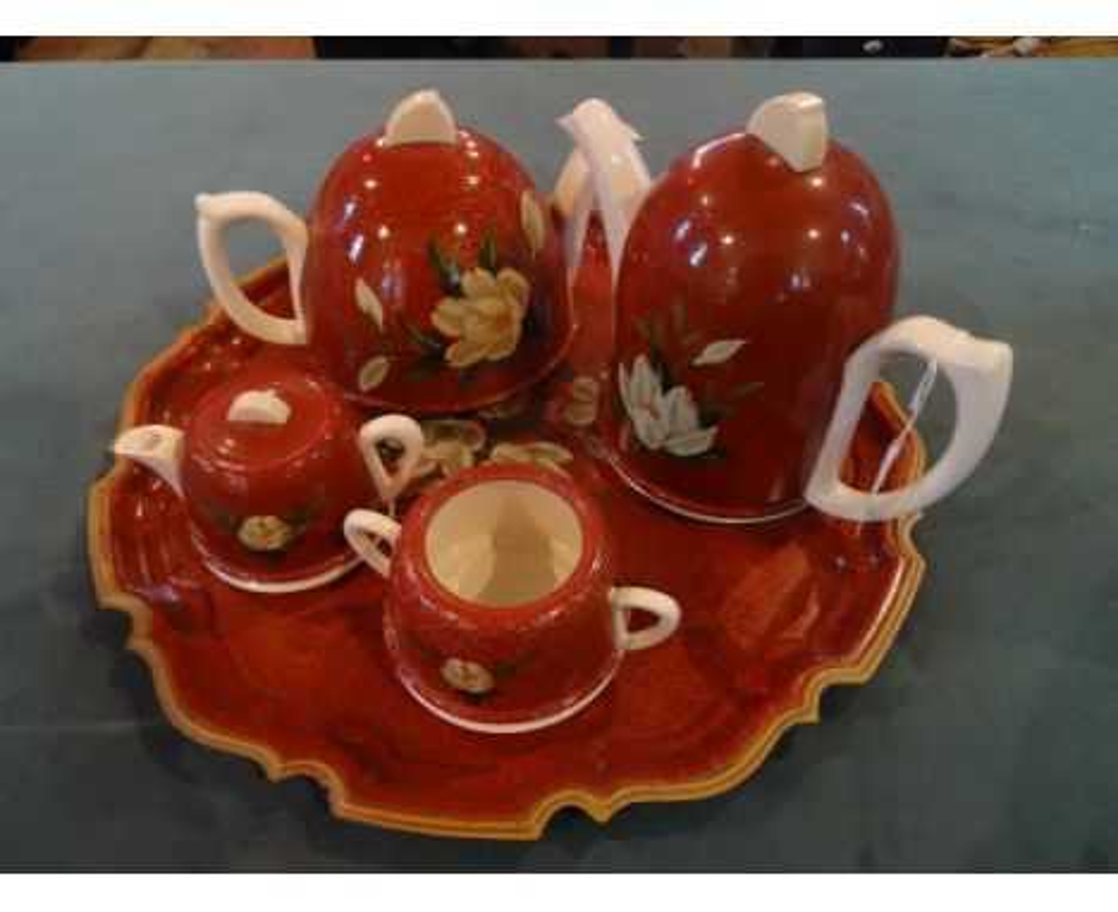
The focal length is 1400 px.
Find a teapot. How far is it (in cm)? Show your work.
Pixel: (758, 318)
Edge pixels: (596, 99), (887, 514)
Size in pixels = sqrt((887 - 596)^2 + (514 - 99)^2) = 507 px
Real size: about 22.9 cm
Distance = focal length * real size / size in pixels = 1400 * 22.9 / 507 = 63.2 cm
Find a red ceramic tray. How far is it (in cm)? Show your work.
Pixel: (462, 777)
Edge pixels: (103, 605), (892, 633)
Size in pixels = sqrt((892 - 103)^2 + (633 - 605)^2) = 789 px
Real size: about 36.5 cm
Distance = focal length * real size / size in pixels = 1400 * 36.5 / 789 = 64.8 cm
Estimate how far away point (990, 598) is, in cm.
71.0
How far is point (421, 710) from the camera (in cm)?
63.2
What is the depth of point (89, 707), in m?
0.664
